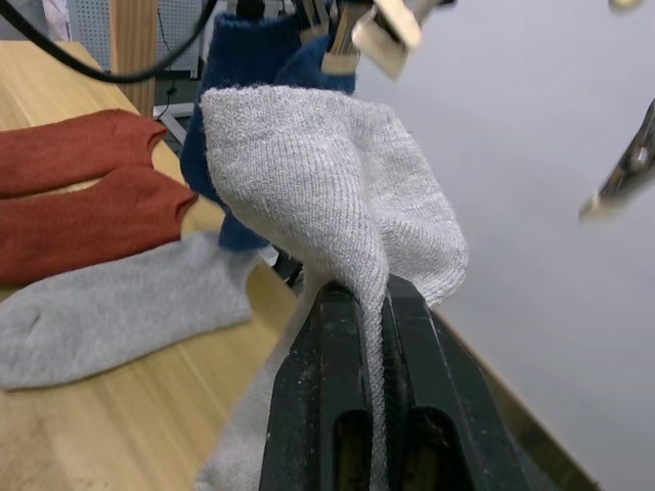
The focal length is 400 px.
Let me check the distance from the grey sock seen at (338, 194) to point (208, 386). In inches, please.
9
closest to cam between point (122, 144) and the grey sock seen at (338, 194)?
grey sock seen at (338, 194)
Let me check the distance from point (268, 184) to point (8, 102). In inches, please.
17
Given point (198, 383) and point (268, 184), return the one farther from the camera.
point (198, 383)
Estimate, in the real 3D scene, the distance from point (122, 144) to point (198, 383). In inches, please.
10
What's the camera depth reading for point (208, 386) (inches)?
11
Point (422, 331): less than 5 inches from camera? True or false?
True
